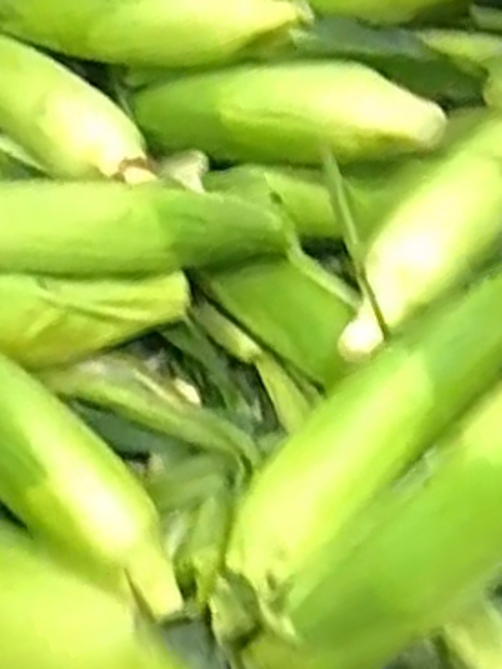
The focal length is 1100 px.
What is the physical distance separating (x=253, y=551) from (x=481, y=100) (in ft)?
0.954

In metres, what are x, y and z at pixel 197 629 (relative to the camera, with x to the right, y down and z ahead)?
(-0.026, 0.141, 0.541)

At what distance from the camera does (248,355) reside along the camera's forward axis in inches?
24.42

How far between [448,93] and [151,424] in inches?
10.07

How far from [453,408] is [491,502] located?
0.055 metres

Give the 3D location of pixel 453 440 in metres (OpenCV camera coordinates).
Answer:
(0.093, 0.048, 0.515)

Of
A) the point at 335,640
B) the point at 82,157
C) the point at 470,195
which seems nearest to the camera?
the point at 335,640

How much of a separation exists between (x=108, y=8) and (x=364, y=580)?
1.238 feet

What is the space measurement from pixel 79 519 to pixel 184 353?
120 mm

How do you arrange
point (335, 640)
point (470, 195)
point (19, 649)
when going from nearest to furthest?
point (19, 649), point (335, 640), point (470, 195)

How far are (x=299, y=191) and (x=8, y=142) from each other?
0.204m

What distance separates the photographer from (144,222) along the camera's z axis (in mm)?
598

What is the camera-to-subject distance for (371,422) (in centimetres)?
53.1

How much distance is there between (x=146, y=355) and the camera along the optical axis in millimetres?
640

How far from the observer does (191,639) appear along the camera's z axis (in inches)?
21.29

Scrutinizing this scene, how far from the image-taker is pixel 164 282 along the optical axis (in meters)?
0.608

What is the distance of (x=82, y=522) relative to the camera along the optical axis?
530 mm

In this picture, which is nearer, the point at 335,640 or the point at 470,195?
the point at 335,640

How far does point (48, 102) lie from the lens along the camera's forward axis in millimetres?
670

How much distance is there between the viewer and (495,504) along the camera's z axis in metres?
0.496

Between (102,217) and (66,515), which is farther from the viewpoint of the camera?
(102,217)

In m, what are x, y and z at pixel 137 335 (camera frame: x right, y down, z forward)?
(-0.064, 0.000, 0.619)

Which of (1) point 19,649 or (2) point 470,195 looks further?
(2) point 470,195
